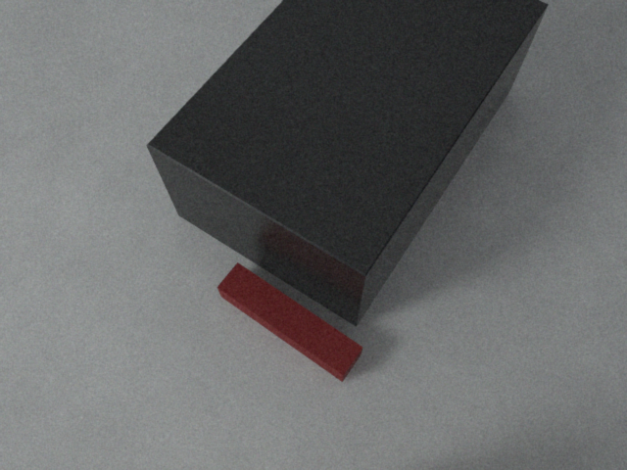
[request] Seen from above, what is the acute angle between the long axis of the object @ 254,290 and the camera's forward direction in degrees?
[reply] 53
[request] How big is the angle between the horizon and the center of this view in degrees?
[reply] 64
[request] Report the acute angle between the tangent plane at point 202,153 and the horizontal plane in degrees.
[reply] 0
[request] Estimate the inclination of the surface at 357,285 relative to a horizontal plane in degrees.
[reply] 90
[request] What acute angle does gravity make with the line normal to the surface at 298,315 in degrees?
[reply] 0
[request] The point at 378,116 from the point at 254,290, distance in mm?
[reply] 114
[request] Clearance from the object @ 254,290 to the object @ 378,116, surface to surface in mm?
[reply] 9
